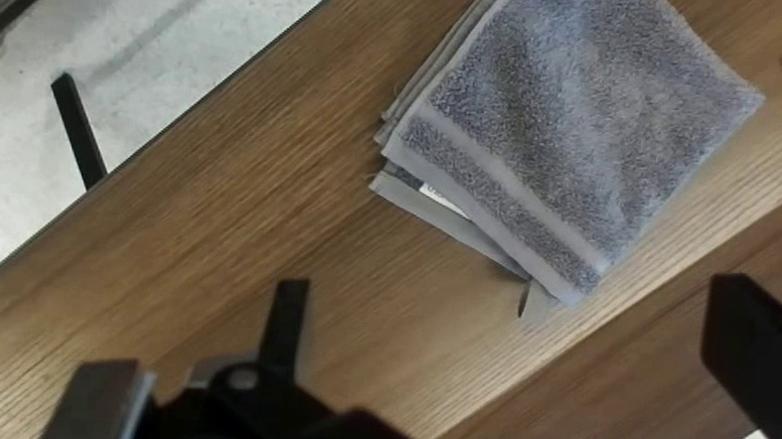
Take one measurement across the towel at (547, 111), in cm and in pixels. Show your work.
Real size ~ 17.3 cm
Endpoints: (454, 27), (659, 212)
Apparent size = sqrt((659 - 454)**2 + (212 - 27)**2) = 276 px
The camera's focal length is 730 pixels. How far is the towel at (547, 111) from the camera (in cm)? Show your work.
Distance from the camera = focal length * real size / apparent size = 730 * 17.3 / 276 = 45.8 cm
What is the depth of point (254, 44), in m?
1.12
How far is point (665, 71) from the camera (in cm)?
42.5
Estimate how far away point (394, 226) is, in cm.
46.2
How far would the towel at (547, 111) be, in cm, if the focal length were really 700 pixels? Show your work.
Distance from the camera = focal length * real size / apparent size = 700 * 17.3 / 276 = 43.9 cm
